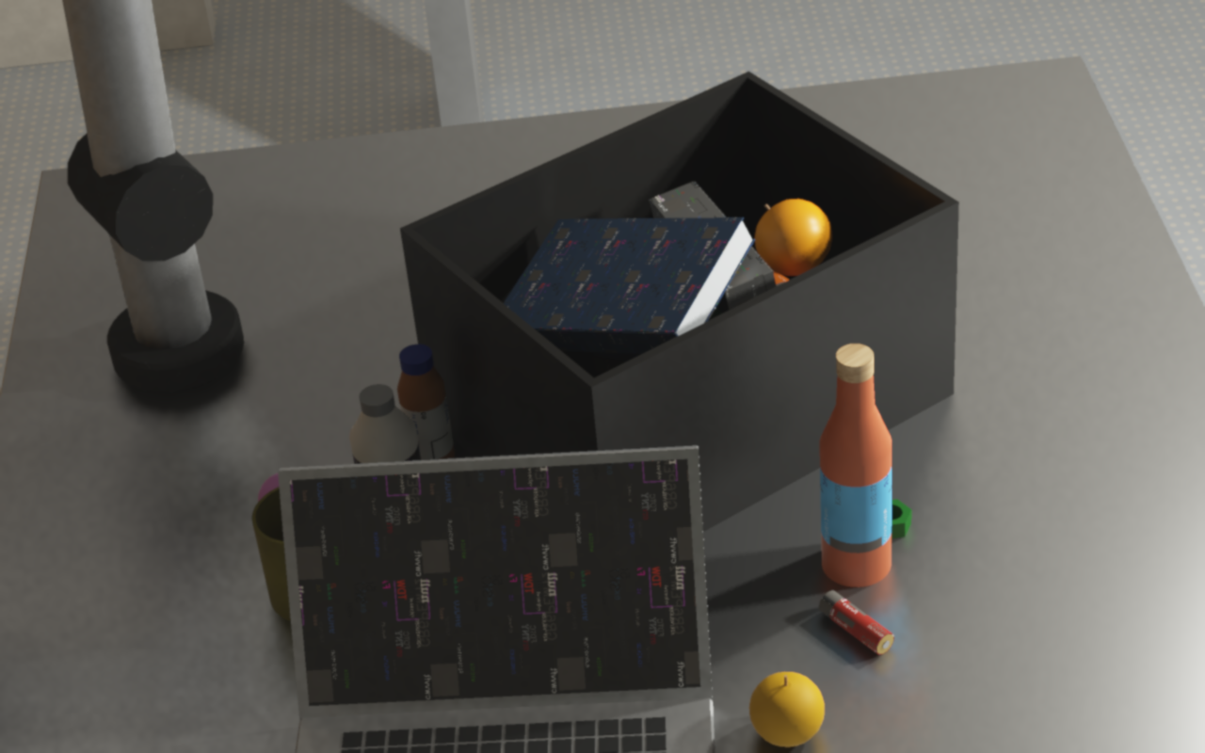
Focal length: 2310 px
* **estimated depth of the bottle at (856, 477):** 1.91 meters
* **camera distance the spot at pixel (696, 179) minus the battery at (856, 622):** 0.33 meters
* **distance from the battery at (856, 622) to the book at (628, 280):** 0.36 meters
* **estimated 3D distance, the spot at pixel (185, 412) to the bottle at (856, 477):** 0.70 meters
